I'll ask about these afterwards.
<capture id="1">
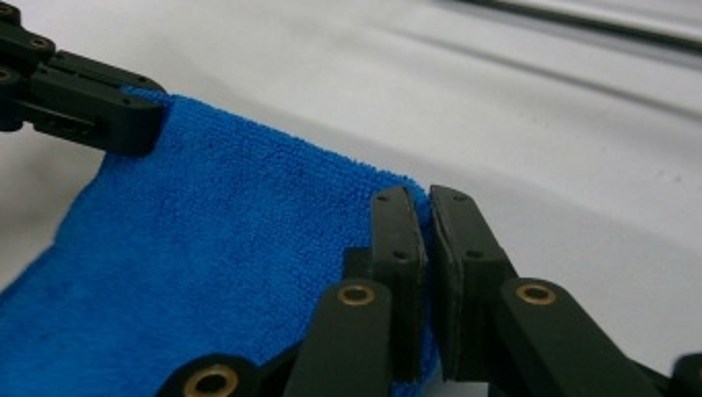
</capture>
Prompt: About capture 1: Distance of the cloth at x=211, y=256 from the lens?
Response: 15.2 centimeters.

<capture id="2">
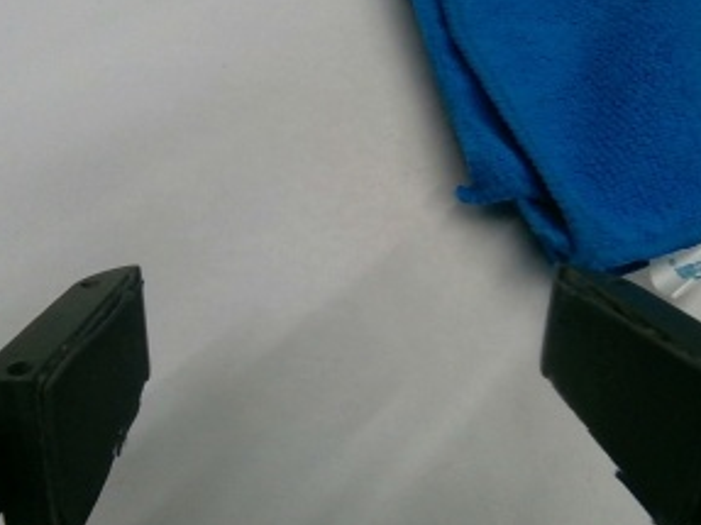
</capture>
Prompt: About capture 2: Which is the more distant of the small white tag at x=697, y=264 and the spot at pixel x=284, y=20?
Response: The spot at pixel x=284, y=20 is further away.

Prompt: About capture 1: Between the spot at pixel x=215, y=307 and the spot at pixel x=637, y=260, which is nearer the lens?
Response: The spot at pixel x=637, y=260 sits closer.

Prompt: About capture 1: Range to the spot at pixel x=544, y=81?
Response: I'd say 15.6 centimeters.

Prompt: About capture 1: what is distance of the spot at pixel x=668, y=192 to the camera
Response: Looks like 12.3 centimeters.

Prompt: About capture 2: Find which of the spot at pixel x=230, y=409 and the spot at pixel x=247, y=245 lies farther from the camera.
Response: The spot at pixel x=247, y=245 is the farther one.

